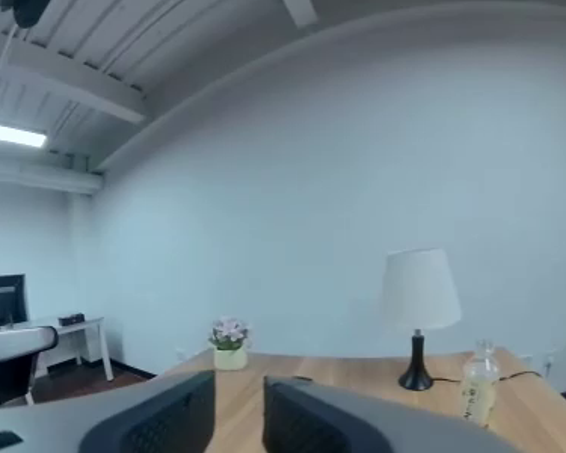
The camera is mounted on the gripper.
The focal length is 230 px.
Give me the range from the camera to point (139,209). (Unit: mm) 2005 mm
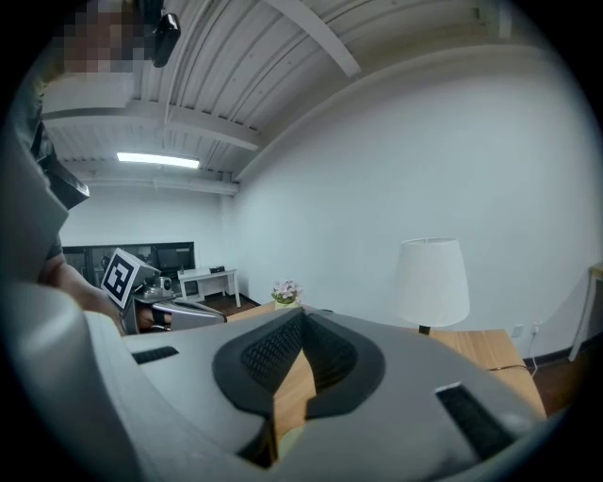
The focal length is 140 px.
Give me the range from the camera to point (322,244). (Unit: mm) 1400 mm
